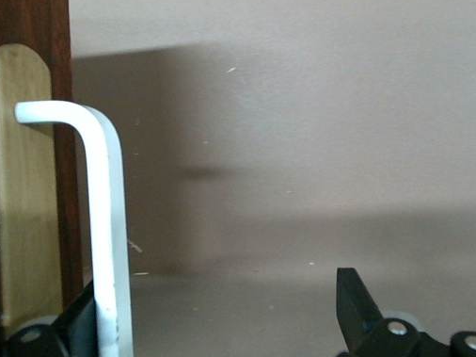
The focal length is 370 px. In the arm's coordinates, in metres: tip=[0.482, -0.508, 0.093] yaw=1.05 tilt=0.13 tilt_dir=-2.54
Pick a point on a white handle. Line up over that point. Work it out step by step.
White handle: pixel (105, 214)
Going straight down, the gripper lands at: (256, 223)
Offset right in the picture: about -0.034 m
Offset up in the picture: about 0.041 m
Picture right, in the arm's axes = (cos(yaw), sin(yaw)) = (cos(1.05), sin(1.05)) = (0.498, 0.867)
Picture up, in the arm's axes = (-sin(yaw), cos(yaw)) = (-0.867, 0.498)
Move = offset right * picture right + offset up * picture up = -0.034 * (0.498, 0.867) + 0.041 * (-0.867, 0.498) = (-0.052, -0.009) m
Goal = tip + move = (0.482, -0.508) + (-0.052, -0.009) = (0.430, -0.517) m
Distance to move = sqrt((-0.052)^2 + (-0.009)^2) = 0.053 m
Lined up before the move (within 0.02 m)? 0.053 >= 0.02, so no
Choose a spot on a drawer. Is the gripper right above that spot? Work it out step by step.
Drawer: pixel (7, 101)
Going straight down, the gripper lands at: (256, 223)
Offset right in the picture: about -0.072 m
Offset up in the picture: about 0.080 m
Picture right, in the arm's axes = (cos(yaw), sin(yaw)) = (cos(1.05), sin(1.05)) = (0.498, 0.867)
Picture up, in the arm's axes = (-sin(yaw), cos(yaw)) = (-0.867, 0.498)
Move = offset right * picture right + offset up * picture up = -0.072 * (0.498, 0.867) + 0.080 * (-0.867, 0.498) = (-0.105, -0.023) m
Goal = tip + move = (0.482, -0.508) + (-0.105, -0.023) = (0.377, -0.531) m
Distance to move = sqrt((-0.105)^2 + (-0.023)^2) = 0.107 m
Lined up (within 0.02 m)? 0.107 >= 0.02, so no
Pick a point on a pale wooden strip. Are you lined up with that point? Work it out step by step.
Pale wooden strip: pixel (21, 195)
Going straight down, the gripper lands at: (256, 223)
Offset right in the picture: about -0.069 m
Offset up in the picture: about 0.046 m
Picture right, in the arm's axes = (cos(yaw), sin(yaw)) = (cos(1.05), sin(1.05)) = (0.498, 0.867)
Picture up, in the arm's axes = (-sin(yaw), cos(yaw)) = (-0.867, 0.498)
Move = offset right * picture right + offset up * picture up = -0.069 * (0.498, 0.867) + 0.046 * (-0.867, 0.498) = (-0.074, -0.037) m
Goal = tip + move = (0.482, -0.508) + (-0.074, -0.037) = (0.408, -0.545) m
Distance to move = sqrt((-0.074)^2 + (-0.037)^2) = 0.083 m
Lined up (within 0.02 m)? 0.083 >= 0.02, so no
